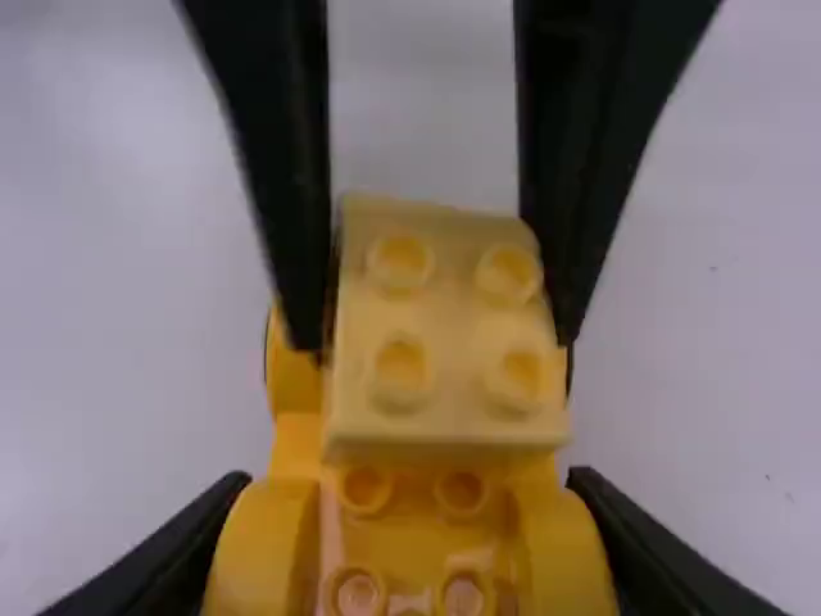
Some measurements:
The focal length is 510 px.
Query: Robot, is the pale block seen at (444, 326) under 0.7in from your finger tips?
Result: No.
